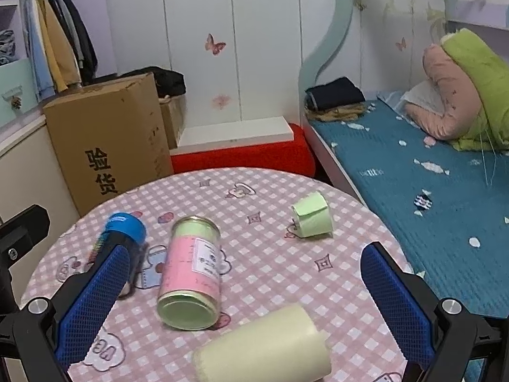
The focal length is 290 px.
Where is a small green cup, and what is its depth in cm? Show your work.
Location: (313, 214)
Edge pixels: (306, 197), (314, 237)
Apparent size = √((314 − 306)² + (237 − 197)²) = 41 px
Physical size ≈ 5.8 cm
Depth = focal length × physical size / apparent size = 290 × 5.8 / 41 = 41.0 cm
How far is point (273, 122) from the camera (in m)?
1.756
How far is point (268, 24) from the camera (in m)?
1.605
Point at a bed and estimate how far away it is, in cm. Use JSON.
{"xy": [483, 207], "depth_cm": 76.8}
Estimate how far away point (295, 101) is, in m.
1.836
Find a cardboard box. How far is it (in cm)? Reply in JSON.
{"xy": [110, 140], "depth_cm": 109.7}
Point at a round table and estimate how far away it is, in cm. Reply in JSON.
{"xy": [282, 265], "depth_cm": 36.9}
